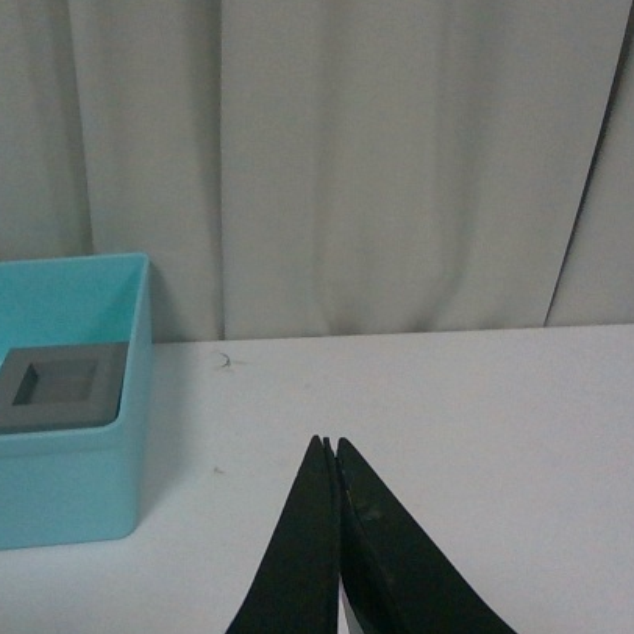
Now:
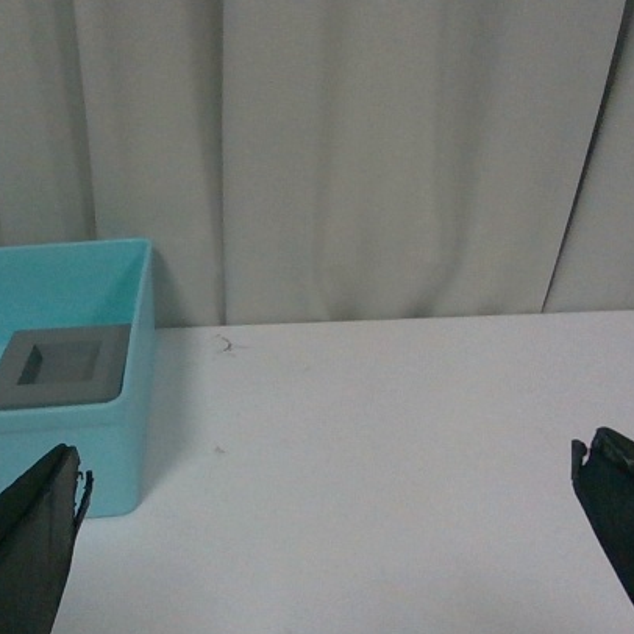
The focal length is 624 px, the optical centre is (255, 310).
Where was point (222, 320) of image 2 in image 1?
[221, 335]
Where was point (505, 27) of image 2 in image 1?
[507, 40]
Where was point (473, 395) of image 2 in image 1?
[477, 412]
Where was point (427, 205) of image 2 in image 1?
[428, 219]
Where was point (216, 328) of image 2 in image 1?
[214, 344]
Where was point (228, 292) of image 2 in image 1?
[227, 307]
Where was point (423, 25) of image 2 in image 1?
[424, 38]
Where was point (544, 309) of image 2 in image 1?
[546, 323]
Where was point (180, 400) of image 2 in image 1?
[178, 418]
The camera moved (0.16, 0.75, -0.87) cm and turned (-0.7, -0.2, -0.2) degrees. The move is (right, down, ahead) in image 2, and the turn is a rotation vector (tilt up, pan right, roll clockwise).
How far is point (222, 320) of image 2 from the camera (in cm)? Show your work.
Match in image 1: (221, 335)
Lens distortion: small
Corrected for the turn = (221, 335) rotated by (0.7, 0.2, 0.2) degrees = (223, 327)
Disparity in y = 327 - 320 = 7 px, too small to triangulate
Depth by eye: about 62.6 cm
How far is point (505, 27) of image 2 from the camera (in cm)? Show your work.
Match in image 1: (507, 40)
Lens distortion: small
Corrected for the turn = (507, 40) rotated by (0.7, 0.2, 0.2) degrees = (512, 31)
Disparity in x = 512 - 505 = 7 px, too small to triangulate
Depth by eye: about 46.7 cm
